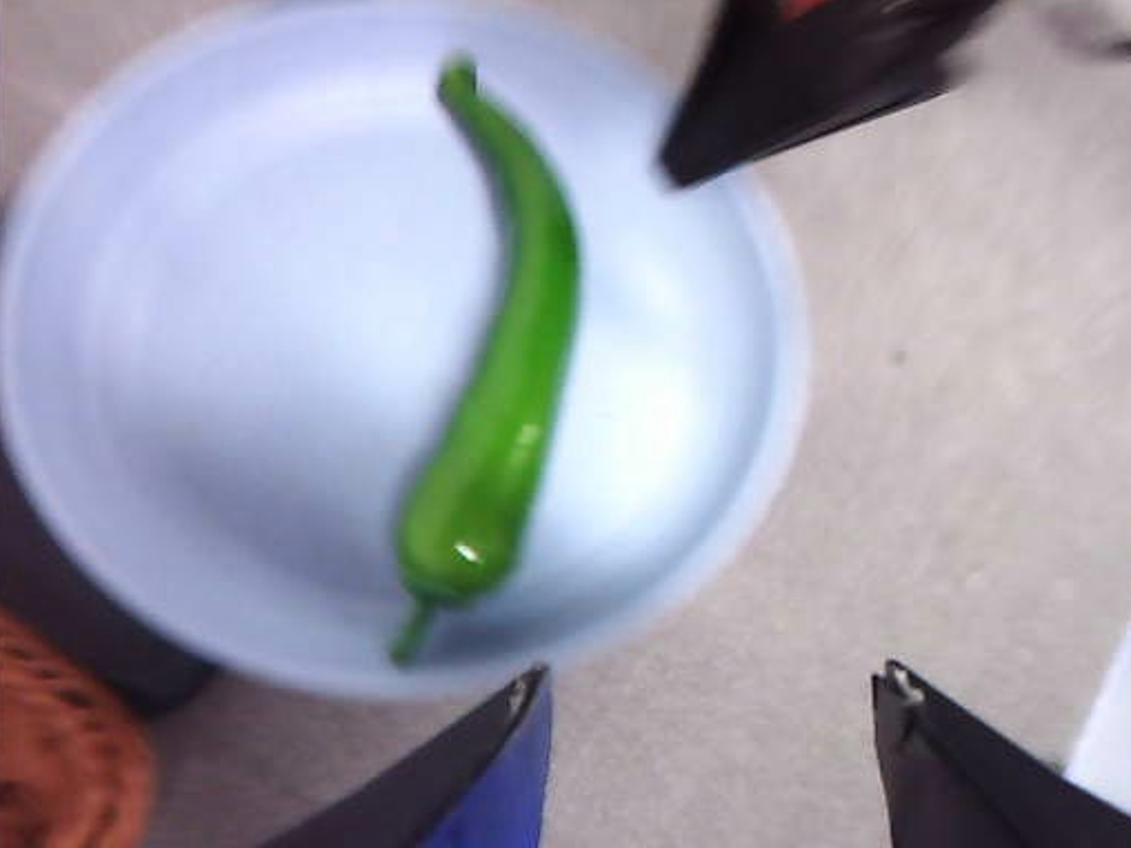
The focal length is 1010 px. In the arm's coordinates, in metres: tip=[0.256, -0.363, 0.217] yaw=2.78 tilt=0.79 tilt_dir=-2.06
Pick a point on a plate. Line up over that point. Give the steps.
Plate: pixel (192, 447)
Going straight down, the gripper lands at: (632, 842)
Error right in the image: about -0.121 m
Error up in the image: about 0.089 m
Image right, in the arm's axes = (cos(yaw), sin(yaw)) = (cos(2.78), sin(2.78)) = (-0.935, 0.354)
Image up, in the arm's axes = (-sin(yaw), cos(yaw)) = (-0.354, -0.935)
Move = error right * image right + error up * image up = -0.121 * (-0.935, 0.354) + 0.089 * (-0.354, -0.935) = (0.082, -0.126) m
Target = tip + move = (0.256, -0.363) + (0.082, -0.126) = (0.338, -0.489) m
Distance to move = sqrt(0.082^2 + (-0.126)^2) = 0.150 m
Lined up before the move (within 0.02 m)? 0.150 >= 0.02, so no
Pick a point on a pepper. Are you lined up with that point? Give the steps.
Pepper: pixel (505, 380)
Going straight down, the gripper lands at: (632, 842)
Error right in the image: about -0.041 m
Error up in the image: about 0.104 m
Image right, in the arm's axes = (cos(yaw), sin(yaw)) = (cos(2.78), sin(2.78)) = (-0.935, 0.354)
Image up, in the arm's axes = (-sin(yaw), cos(yaw)) = (-0.354, -0.935)
Move = error right * image right + error up * image up = -0.041 * (-0.935, 0.354) + 0.104 * (-0.354, -0.935) = (0.002, -0.112) m
Target = tip + move = (0.256, -0.363) + (0.002, -0.112) = (0.258, -0.475) m
Distance to move = sqrt(0.002^2 + (-0.112)^2) = 0.112 m
Lined up (within 0.02 m)? 0.112 >= 0.02, so no
